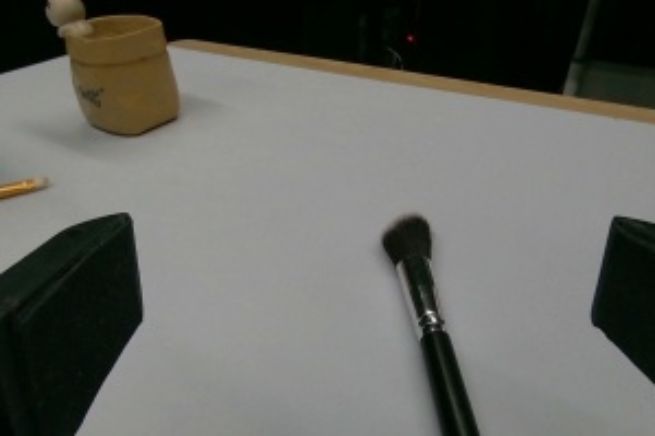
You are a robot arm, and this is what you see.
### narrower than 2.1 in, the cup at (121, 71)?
No.

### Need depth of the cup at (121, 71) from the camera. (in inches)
~13.8 in.

